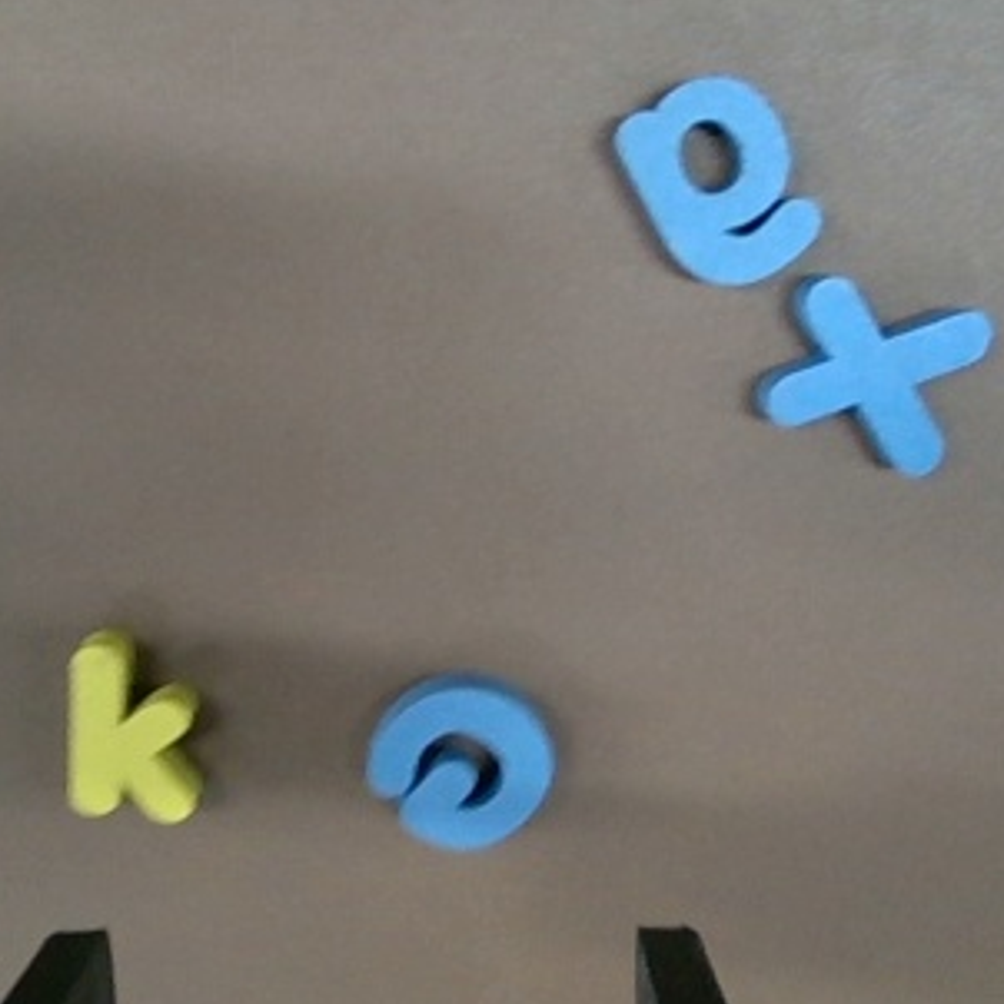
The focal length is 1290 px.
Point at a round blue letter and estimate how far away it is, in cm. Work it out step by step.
Position in the image: (460, 762)
Opposite edges: (400, 696), (527, 823)
Size in pixels = sqrt((527 - 400)**2 + (823 - 696)**2) = 180 px
Physical size ~ 3.3 cm
Depth = focal length * physical size / size in pixels = 1290 * 3.3 / 180 = 23.6 cm
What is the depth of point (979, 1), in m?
0.201
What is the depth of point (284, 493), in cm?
22.3
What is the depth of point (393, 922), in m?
0.247
